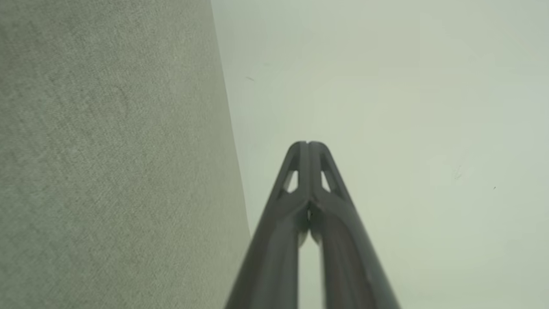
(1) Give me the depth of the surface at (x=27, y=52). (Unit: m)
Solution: about 0.135 m
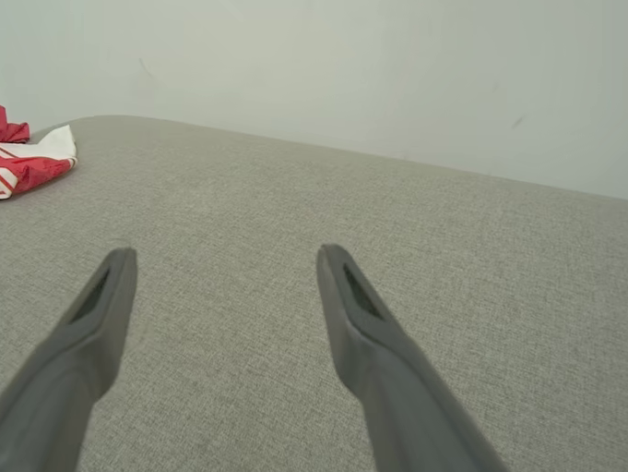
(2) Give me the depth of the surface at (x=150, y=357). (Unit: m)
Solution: about 0.226 m
